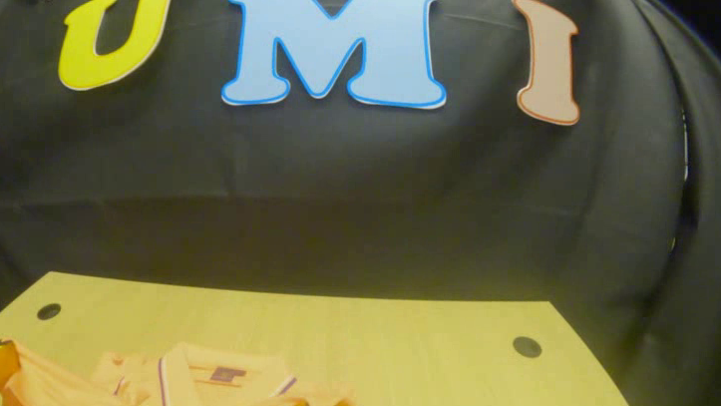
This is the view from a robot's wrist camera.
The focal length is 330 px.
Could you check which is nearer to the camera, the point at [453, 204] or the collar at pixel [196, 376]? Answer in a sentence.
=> Between the point at [453, 204] and the collar at pixel [196, 376], the one more in the foreground is the collar at pixel [196, 376].
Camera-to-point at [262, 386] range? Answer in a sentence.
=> Seen from the camera, the point at [262, 386] lies at a depth of 29.5 centimeters.
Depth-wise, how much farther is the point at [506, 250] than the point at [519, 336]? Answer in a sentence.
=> From the viewpoint, the point at [506, 250] is farther than the point at [519, 336] by approximately 10.7 centimeters.
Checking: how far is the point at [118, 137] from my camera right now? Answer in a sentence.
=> The distance between the lens and the point at [118, 137] is 44.8 centimeters.
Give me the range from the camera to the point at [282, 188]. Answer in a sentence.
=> The z-distance from the camera to the point at [282, 188] is 49.8 centimeters.
